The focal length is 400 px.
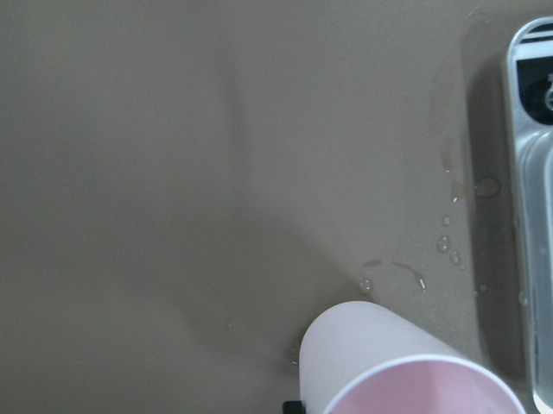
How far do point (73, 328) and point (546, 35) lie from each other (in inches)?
10.69

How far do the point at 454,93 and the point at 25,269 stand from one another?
0.774 ft

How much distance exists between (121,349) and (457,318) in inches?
7.07

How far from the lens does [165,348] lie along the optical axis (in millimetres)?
209

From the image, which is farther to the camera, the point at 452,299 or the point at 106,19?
the point at 452,299

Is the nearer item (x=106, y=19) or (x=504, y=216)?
(x=106, y=19)

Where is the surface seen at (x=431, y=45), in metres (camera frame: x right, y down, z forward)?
(0.079, -0.084, 0.205)

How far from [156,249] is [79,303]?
0.048 m

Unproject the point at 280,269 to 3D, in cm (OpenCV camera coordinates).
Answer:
(0.2, 3.1, 21.0)

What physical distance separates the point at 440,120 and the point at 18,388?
0.258 m

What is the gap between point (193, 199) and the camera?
8.02 inches

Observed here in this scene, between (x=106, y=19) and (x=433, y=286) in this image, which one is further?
(x=433, y=286)

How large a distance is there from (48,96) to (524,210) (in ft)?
0.770

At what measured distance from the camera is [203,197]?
0.669 feet

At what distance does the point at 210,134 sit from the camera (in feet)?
0.661

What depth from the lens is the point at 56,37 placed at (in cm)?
19.2

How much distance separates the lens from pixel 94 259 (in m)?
0.203

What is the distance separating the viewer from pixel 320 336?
0.187 metres

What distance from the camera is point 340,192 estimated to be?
0.209m

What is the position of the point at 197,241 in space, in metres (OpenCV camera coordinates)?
(-0.041, 0.016, 0.206)

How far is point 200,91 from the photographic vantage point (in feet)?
0.654
